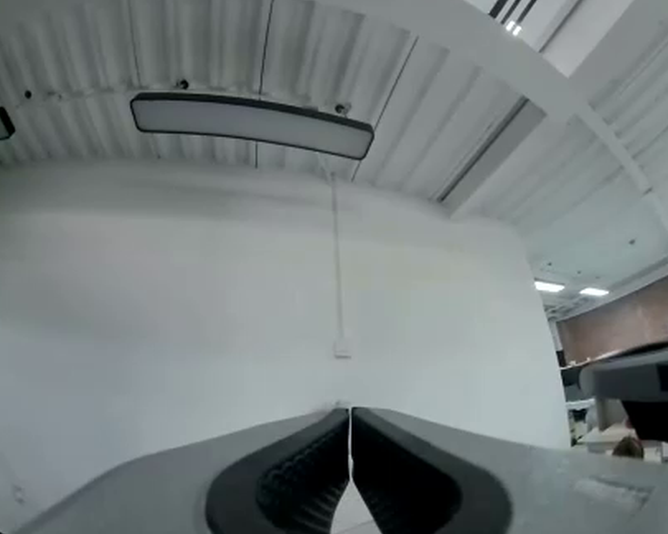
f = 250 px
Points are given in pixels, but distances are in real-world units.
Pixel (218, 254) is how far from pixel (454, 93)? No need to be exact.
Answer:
Close to 1.7 m.
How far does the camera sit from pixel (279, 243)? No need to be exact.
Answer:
1.5 m from the camera.
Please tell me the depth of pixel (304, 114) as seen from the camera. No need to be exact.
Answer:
1.1 m, roughly.
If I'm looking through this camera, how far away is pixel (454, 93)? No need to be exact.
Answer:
It's about 1.3 m away.
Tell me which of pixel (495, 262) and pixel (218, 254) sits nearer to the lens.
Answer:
pixel (218, 254)
